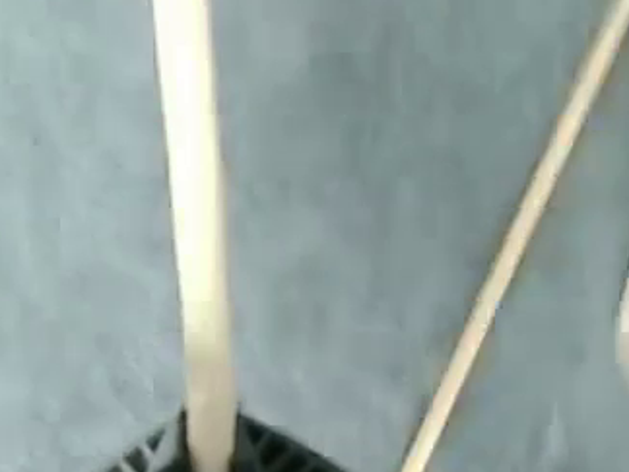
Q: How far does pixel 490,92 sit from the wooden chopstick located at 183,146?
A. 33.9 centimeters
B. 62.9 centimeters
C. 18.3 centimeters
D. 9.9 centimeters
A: C
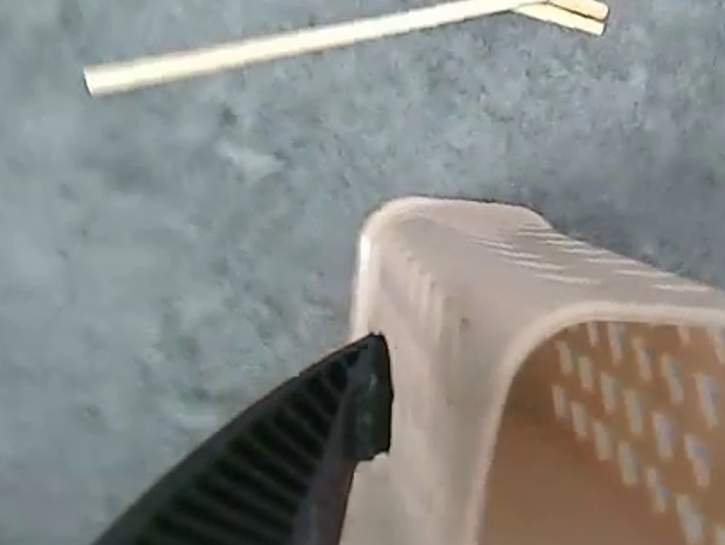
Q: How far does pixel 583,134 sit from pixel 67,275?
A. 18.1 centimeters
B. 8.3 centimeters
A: A
